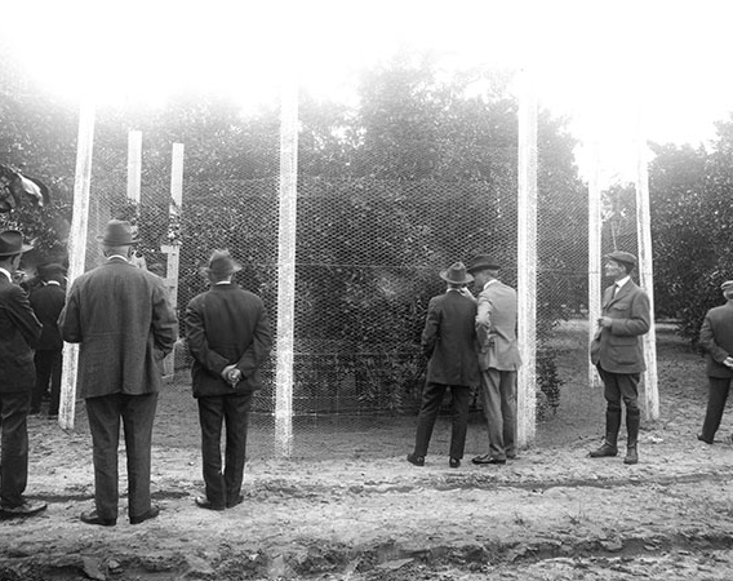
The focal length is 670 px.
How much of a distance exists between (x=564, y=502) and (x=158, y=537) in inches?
111

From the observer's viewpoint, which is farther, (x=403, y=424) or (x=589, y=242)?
(x=589, y=242)

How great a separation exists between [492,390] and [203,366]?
2774 millimetres

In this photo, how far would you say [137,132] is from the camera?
9028mm

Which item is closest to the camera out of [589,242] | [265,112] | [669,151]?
[589,242]

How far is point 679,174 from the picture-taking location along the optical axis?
14.9 m

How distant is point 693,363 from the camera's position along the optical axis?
15.0 metres

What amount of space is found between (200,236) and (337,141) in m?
2.23

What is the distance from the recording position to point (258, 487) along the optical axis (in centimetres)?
526

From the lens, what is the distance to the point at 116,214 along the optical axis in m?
7.73

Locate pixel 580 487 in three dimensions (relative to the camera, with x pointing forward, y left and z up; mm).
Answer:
(5352, -1686, -1551)

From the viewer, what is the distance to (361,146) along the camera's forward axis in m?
8.22

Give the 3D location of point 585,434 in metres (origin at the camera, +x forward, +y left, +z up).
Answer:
(7.44, -2.41, -1.58)

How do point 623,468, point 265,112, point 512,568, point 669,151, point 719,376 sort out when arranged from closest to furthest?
point 512,568, point 623,468, point 719,376, point 265,112, point 669,151

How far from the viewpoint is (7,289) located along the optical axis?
4.55 m

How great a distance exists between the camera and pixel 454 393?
6.09 metres

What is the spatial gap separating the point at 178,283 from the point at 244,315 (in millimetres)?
2895

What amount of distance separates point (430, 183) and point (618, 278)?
6.91 feet

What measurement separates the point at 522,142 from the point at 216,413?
13.3 ft

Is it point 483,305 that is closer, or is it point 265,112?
point 483,305

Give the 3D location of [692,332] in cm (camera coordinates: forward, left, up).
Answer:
(1405, -680, -87)

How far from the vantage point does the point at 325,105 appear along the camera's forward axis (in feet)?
39.4

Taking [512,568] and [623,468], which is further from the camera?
[623,468]
